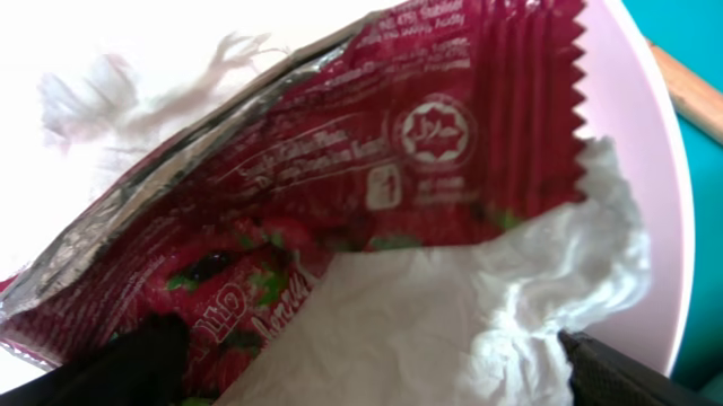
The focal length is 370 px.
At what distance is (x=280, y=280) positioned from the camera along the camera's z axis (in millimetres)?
81

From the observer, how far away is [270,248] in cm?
8.0

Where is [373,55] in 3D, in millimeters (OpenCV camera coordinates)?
(2, -26, 63)

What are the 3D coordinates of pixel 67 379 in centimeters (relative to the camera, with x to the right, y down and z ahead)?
(-4.9, 2.9, 6.0)

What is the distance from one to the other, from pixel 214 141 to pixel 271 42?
29mm

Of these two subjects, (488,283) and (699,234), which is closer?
(488,283)

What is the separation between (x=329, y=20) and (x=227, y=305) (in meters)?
0.068

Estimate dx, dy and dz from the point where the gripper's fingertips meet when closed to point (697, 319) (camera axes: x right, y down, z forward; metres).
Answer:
(0.090, -0.003, 0.001)

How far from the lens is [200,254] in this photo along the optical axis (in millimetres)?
82

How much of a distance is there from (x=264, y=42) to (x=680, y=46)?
0.094 m

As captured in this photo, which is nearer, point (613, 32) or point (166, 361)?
point (613, 32)

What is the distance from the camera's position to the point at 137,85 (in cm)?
8.6

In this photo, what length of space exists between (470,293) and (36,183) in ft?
0.354

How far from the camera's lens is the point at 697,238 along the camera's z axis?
91mm

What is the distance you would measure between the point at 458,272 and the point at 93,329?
8.1 centimetres

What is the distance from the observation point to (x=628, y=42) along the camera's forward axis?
0.065 meters

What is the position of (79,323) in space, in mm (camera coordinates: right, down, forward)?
(-63, 26, 81)

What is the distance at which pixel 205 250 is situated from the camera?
82 mm

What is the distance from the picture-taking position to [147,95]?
8.6 centimetres

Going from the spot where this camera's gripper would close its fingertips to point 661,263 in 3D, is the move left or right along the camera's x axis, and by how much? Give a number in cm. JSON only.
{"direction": "right", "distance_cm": 6.2}

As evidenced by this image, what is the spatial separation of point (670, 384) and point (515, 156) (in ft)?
0.155

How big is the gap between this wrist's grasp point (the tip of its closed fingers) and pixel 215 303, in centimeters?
3.7

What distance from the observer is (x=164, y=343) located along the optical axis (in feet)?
0.275
